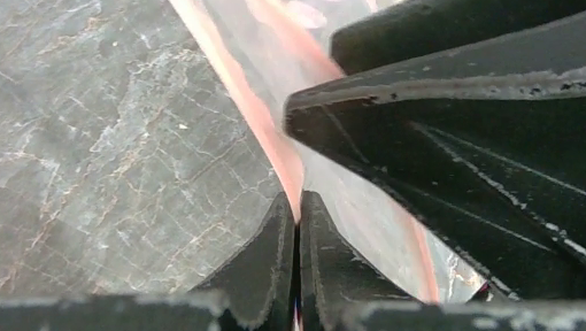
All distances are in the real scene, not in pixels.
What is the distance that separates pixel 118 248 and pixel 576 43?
0.30 metres

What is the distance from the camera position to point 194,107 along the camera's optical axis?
346 millimetres

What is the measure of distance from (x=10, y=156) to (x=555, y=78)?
33.0 cm

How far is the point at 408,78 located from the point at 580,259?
0.150 feet

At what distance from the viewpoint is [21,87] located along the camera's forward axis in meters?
0.33

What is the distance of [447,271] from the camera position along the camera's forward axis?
0.36m

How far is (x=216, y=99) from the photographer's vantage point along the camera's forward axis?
350 millimetres

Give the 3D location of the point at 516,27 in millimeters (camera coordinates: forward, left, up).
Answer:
(103, -48, 30)

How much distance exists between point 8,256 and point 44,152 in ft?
0.22

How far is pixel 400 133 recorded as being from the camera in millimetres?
104

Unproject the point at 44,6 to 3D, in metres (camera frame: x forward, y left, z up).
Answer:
(0.340, 0.171, 0.110)

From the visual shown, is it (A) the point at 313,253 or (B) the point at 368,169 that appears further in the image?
(B) the point at 368,169

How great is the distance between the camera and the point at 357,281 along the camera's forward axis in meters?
0.08

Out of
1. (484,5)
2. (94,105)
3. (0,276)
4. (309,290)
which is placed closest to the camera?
(309,290)

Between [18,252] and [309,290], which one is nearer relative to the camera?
[309,290]

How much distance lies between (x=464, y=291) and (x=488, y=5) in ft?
0.97

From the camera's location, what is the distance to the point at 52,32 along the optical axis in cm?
33.7

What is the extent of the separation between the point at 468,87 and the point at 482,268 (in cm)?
4.4

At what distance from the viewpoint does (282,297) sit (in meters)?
0.08

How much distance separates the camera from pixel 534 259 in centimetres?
10.6

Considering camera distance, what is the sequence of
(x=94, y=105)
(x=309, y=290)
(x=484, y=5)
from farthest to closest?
(x=94, y=105) → (x=484, y=5) → (x=309, y=290)

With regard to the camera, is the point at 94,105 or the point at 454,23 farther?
the point at 94,105

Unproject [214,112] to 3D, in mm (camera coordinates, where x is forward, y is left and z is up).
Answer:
(348, 55, 38)
